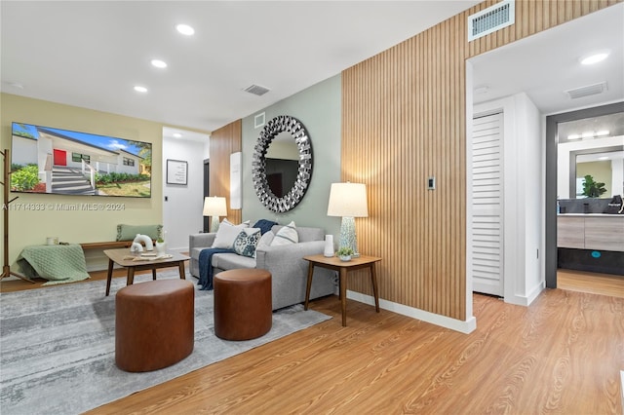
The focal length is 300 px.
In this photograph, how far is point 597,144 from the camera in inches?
201

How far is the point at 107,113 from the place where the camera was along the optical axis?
5180mm

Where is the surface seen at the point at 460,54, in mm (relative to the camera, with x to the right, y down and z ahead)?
(1250, -1291, 2551)

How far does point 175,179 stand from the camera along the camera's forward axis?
7.05m

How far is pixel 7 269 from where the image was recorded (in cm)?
427

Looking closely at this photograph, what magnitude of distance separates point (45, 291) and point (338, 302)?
11.9 ft

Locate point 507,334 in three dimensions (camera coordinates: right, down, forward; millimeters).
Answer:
(1628, 1059, 2525)

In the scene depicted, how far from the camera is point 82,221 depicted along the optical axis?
16.3 ft

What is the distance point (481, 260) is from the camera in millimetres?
3691

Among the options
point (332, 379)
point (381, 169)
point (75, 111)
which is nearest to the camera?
point (332, 379)

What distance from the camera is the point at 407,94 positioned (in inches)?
116

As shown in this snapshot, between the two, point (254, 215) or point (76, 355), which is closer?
point (76, 355)

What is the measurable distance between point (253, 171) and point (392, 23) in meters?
2.97

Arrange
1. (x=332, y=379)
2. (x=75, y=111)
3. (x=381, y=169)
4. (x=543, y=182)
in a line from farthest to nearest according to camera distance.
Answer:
(x=75, y=111) > (x=543, y=182) > (x=381, y=169) > (x=332, y=379)

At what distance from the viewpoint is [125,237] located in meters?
5.24

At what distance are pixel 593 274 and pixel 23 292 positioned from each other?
7990 millimetres

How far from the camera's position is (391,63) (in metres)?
3.09

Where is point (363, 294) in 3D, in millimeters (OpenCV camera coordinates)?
(562, 958, 3330)

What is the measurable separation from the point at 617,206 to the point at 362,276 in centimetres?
462

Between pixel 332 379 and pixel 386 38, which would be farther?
pixel 386 38

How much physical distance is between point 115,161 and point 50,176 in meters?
0.91

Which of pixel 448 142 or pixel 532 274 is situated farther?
pixel 532 274

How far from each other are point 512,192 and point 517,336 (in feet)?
5.33
